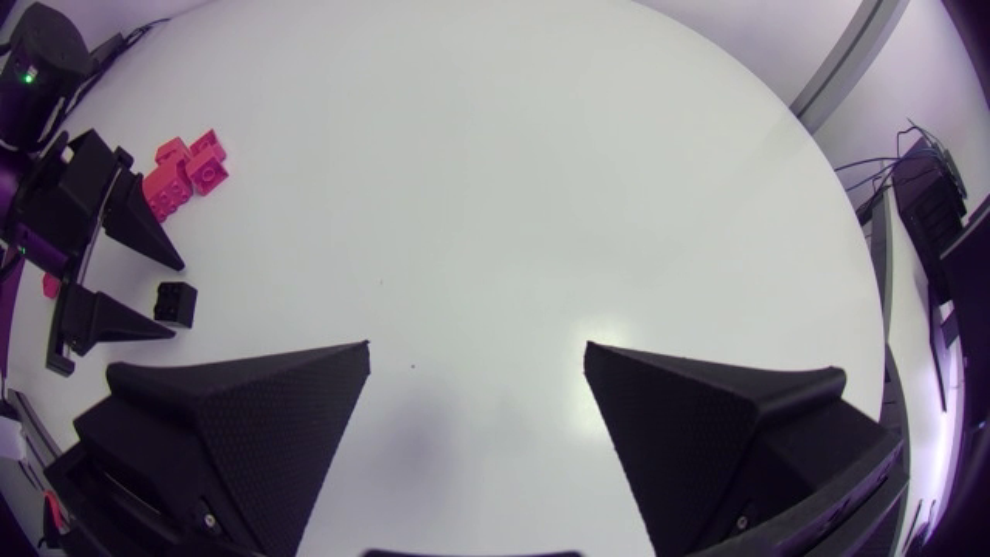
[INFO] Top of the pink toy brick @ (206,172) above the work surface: 1.2 inches.
